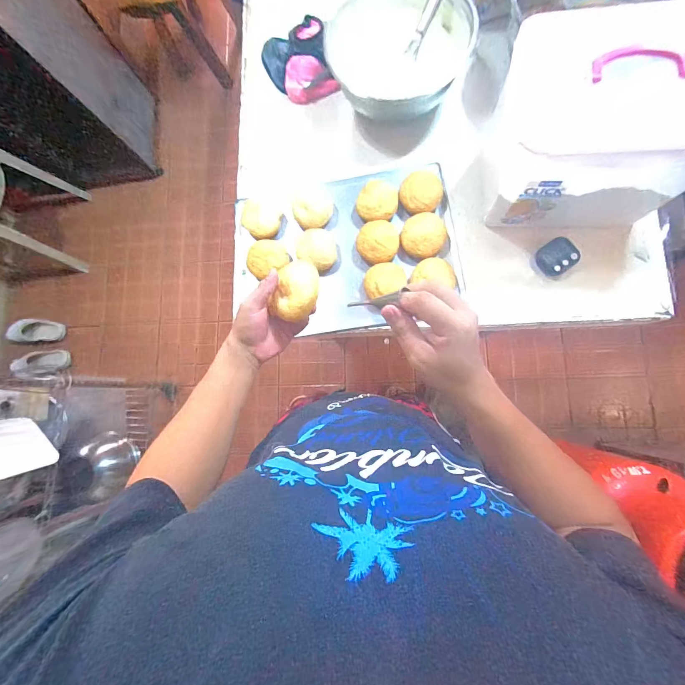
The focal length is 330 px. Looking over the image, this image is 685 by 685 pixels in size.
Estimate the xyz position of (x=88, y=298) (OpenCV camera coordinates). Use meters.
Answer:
(-1.244, -0.217, 1.625)

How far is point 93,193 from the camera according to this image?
152.4cm

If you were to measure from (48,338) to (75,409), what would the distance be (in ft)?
1.364

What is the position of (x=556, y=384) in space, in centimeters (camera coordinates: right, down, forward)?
(82.6, 16.2, 128.3)

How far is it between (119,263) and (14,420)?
3.136 feet

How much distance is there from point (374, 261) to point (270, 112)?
420 mm

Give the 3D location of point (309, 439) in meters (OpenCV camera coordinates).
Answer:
(-0.036, 0.105, 0.361)

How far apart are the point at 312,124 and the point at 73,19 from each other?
1.086 m

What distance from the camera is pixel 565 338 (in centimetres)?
128.6

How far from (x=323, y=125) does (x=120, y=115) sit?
3.809 ft

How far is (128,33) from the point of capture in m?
1.285

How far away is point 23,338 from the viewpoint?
153.3 centimetres

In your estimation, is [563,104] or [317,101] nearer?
[563,104]

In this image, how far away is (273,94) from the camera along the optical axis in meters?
0.741

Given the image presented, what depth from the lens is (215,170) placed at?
1561 mm

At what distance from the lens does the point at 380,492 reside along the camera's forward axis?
271mm

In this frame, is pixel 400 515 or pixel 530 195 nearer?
pixel 400 515

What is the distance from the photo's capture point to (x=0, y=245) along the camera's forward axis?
1.489m

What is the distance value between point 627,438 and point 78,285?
2455 millimetres

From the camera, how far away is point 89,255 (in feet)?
5.281

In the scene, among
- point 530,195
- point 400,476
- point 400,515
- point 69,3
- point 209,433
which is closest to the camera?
point 400,515

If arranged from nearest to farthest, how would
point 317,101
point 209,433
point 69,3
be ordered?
point 209,433, point 317,101, point 69,3

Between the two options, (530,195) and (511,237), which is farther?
(511,237)
